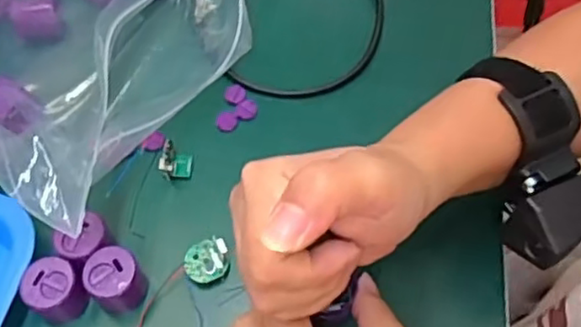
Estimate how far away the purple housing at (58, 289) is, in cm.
36.2
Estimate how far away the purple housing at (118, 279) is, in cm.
36.4
